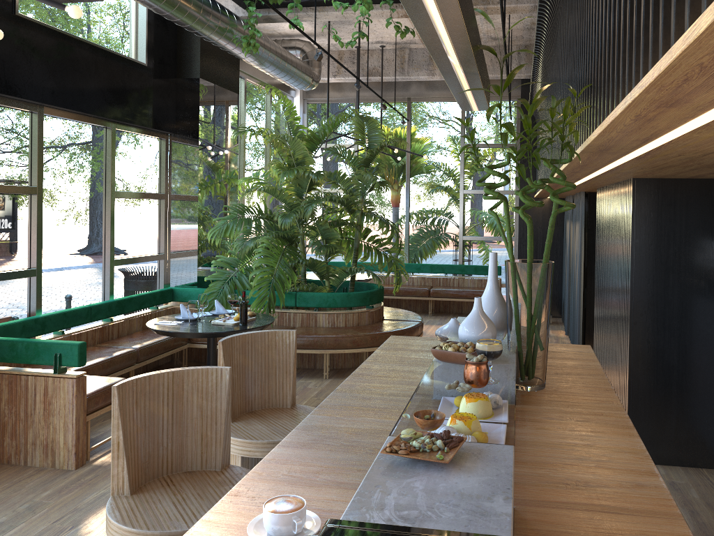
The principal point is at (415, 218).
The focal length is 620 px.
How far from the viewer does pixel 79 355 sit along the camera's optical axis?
4167mm

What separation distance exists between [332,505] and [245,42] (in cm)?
562

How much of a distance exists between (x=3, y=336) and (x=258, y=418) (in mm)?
2929

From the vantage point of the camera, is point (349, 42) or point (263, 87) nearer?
point (349, 42)

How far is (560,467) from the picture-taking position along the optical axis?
69.0 inches

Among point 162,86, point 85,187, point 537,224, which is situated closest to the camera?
point 85,187

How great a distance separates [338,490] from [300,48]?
340 inches

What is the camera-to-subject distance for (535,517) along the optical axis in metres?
1.46

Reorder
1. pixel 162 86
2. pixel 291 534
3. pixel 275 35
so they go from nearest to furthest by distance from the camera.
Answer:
pixel 291 534 < pixel 162 86 < pixel 275 35

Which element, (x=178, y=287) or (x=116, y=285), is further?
(x=178, y=287)

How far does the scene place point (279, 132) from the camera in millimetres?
10718

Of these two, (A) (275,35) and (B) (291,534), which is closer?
(B) (291,534)

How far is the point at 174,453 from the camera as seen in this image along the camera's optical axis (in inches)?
96.6

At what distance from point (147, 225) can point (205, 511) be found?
5.42 metres

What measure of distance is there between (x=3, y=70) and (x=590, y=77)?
4.57 m

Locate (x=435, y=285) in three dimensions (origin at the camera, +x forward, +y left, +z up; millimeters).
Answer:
(10862, -342, -1169)

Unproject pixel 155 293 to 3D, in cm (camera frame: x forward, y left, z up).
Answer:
(678, 286, -82)

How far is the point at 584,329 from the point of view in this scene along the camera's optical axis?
7494 millimetres

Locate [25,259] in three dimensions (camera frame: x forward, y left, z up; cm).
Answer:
(525, 331, -35)

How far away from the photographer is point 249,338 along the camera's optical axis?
3234 millimetres

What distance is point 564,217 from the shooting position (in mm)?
10438

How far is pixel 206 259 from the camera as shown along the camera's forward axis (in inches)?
292

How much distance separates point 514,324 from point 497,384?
489 millimetres
